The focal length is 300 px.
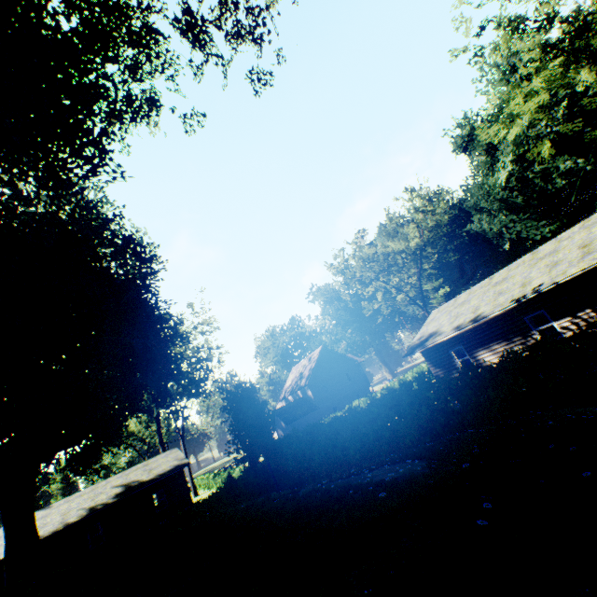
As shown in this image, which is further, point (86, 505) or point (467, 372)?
point (86, 505)

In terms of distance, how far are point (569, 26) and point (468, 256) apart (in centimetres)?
5920

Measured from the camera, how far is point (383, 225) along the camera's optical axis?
74.1 m

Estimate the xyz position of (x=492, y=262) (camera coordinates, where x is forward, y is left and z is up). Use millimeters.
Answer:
(74438, -48268, 8956)

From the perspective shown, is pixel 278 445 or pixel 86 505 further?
pixel 86 505

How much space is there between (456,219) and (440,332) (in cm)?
5202

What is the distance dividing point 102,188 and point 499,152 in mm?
53301

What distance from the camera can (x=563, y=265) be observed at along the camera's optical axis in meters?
14.4

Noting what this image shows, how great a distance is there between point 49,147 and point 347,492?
18945mm

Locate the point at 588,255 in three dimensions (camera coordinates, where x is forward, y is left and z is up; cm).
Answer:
(1349, -1309, 196)

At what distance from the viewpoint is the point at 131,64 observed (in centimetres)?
1090

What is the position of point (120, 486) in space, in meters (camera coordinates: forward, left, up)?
(27.80, 16.55, -17.50)

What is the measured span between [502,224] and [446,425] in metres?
57.8

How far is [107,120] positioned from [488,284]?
25.3 m

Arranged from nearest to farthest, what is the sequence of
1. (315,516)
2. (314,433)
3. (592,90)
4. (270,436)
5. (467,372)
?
(315,516) < (467,372) < (314,433) < (270,436) < (592,90)

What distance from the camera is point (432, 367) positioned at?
21.1m

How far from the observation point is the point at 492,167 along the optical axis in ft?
185

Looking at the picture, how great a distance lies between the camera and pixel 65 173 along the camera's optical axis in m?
12.3

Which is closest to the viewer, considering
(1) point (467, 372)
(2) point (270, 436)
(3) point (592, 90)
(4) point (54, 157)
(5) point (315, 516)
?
(5) point (315, 516)

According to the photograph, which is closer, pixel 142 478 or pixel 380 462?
pixel 380 462

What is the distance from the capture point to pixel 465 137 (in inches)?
2157

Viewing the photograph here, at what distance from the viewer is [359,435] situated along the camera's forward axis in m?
13.8

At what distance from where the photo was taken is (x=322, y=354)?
4716 centimetres
